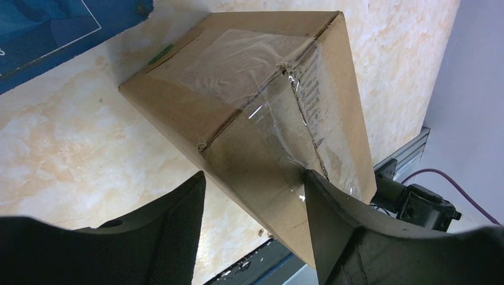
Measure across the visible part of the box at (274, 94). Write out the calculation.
Real span: about 19.2 cm
Opposite edges: (200, 24), (375, 189)
Span in pixels = sqrt((375 - 200)^2 + (189 - 24)^2) = 241 px
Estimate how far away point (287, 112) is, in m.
0.116
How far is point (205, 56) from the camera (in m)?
0.144
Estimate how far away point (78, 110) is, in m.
0.166
